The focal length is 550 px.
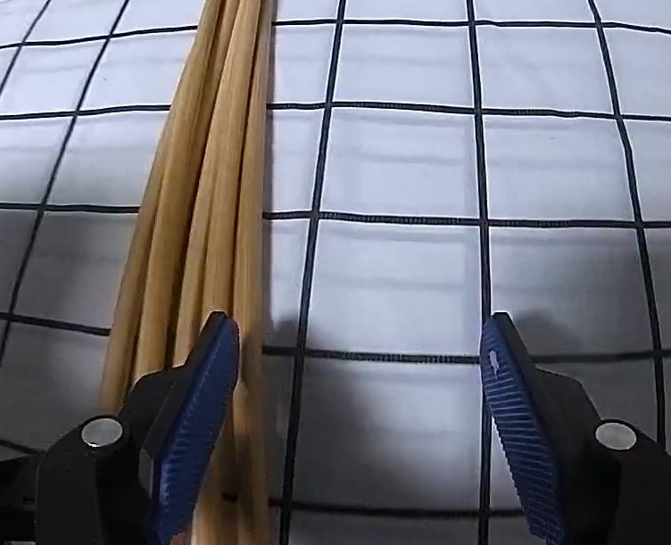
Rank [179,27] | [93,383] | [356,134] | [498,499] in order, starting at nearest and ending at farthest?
1. [498,499]
2. [93,383]
3. [356,134]
4. [179,27]

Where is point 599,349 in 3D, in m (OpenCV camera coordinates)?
(0.068, 0.022, 0.132)

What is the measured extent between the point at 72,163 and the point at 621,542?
18.5 centimetres

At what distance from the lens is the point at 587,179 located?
15.0 cm

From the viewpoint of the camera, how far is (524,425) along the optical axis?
89 millimetres

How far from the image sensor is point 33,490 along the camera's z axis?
0.237 ft

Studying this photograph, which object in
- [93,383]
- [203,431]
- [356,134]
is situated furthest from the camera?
[356,134]

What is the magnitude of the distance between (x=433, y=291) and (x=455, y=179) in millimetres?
35

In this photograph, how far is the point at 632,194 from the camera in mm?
146

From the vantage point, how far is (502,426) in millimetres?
105

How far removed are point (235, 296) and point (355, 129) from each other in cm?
6.3

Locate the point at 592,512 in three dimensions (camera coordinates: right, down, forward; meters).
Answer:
(0.035, 0.035, 0.066)

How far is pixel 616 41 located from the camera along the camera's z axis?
0.542 feet

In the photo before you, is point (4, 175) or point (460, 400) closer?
point (460, 400)

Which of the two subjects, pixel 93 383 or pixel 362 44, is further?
pixel 362 44

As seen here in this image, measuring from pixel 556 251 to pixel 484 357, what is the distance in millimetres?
42

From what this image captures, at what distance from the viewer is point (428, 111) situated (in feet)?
0.539

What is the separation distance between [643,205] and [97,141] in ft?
0.586

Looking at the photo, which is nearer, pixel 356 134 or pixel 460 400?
pixel 460 400

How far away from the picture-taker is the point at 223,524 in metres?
0.123

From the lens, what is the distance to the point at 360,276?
147mm

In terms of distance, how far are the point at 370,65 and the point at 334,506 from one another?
0.442 ft

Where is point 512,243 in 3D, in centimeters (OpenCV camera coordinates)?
(4.9, -0.7, 14.6)
